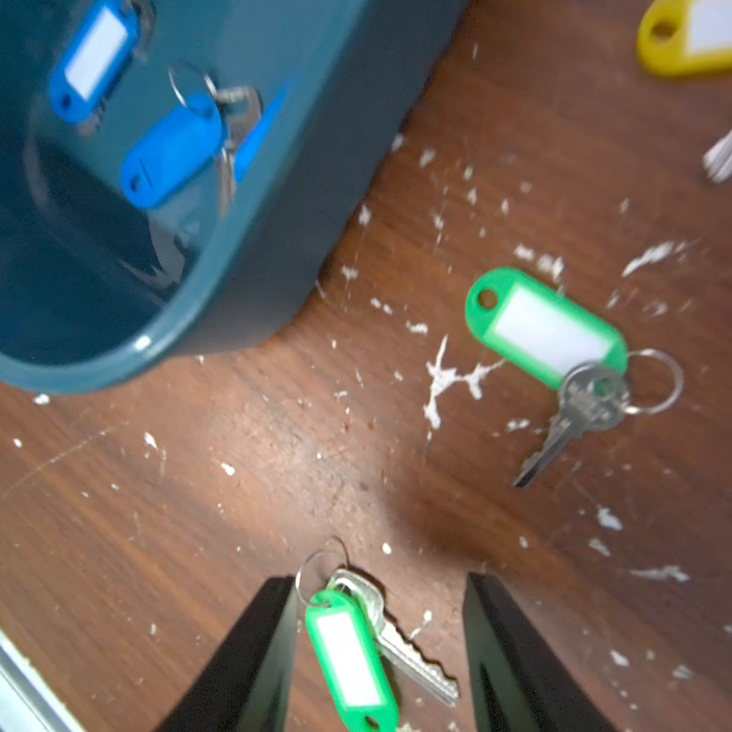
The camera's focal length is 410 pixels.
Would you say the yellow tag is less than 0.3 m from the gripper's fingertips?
yes

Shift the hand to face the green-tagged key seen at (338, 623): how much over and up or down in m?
left by 0.014, down by 0.043

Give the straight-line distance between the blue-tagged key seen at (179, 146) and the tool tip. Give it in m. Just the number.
0.158

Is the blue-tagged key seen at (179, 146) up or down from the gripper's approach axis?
up

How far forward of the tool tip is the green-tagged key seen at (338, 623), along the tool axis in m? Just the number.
0.024

